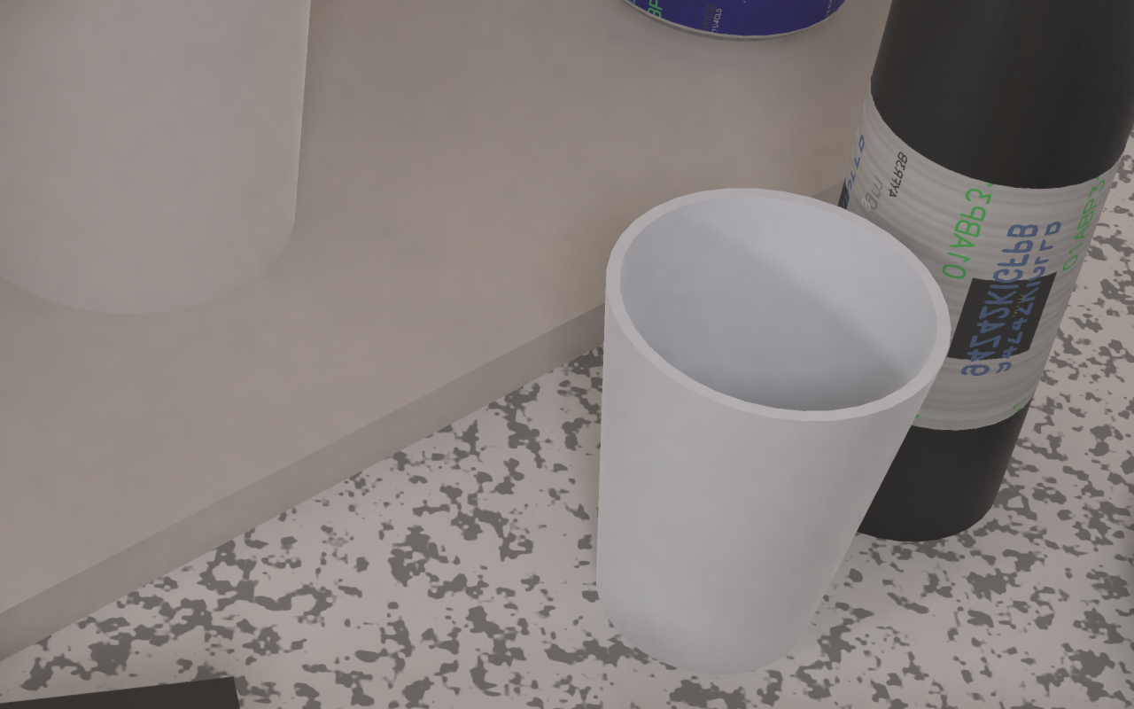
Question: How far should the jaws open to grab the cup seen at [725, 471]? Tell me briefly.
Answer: The cup seen at [725, 471] is approximately 6.8 centimetres in width.

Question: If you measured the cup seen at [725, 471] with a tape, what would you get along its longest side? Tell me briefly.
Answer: Judging from the image, the cup seen at [725, 471] is about 11.2 centimetres long.

